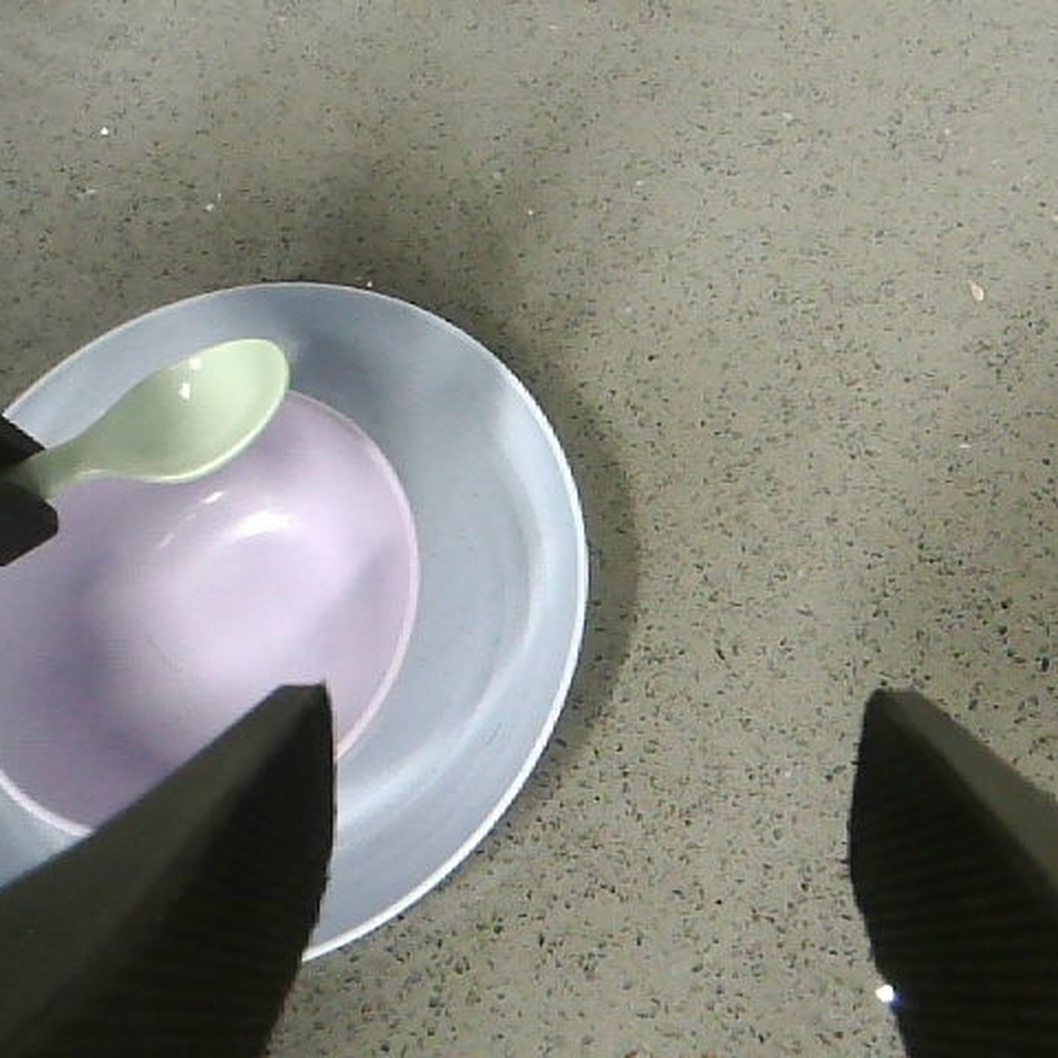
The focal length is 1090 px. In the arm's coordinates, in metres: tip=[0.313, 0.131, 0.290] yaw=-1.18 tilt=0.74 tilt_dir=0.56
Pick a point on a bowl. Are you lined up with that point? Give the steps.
Bowl: at (448, 750)
Where the gripper would land, going straight down: (697, 859)
Error right in the picture ≈ -0.073 m
Error up in the picture ≈ 0.029 m
Picture right, in the arm's axes = (cos(yaw), sin(yaw)) = (cos(-1.18), sin(-1.18)) = (0.381, -0.925)
Picture up, in the arm's axes = (-sin(yaw), cos(yaw)) = (0.925, 0.381)
Move = error right × picture right + error up × picture up = -0.073 × (0.381, -0.925) + 0.029 × (0.925, 0.381) = (-0.001, 0.079) m
Target = tip + move = (0.313, 0.131) + (-0.001, 0.079) = (0.312, 0.210) m
Length of the move = √((-0.001)² + 0.079²) = 0.079 m
Lined up (within 0.02 m)? 0.079 ≥ 0.02, so no
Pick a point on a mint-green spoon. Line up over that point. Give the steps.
Mint-green spoon: at (192, 413)
Where the gripper would land, going straight down: (697, 859)
Error right in the picture ≈ -0.122 m
Error up in the picture ≈ 0.102 m
Picture right, in the arm's axes = (cos(yaw), sin(yaw)) = (cos(-1.18), sin(-1.18)) = (0.381, -0.925)
Picture up, in the arm's axes = (-sin(yaw), cos(yaw)) = (0.925, 0.381)
Move = error right × picture right + error up × picture up = -0.122 × (0.381, -0.925) + 0.102 × (0.925, 0.381) = (0.048, 0.152) m
Target = tip + move = (0.313, 0.131) + (0.048, 0.152) = (0.361, 0.283) m
Length of the move = √(0.048² + 0.152²) = 0.159 m
Lined up before moving (within 0.02 m)? 0.159 ≥ 0.02, so no
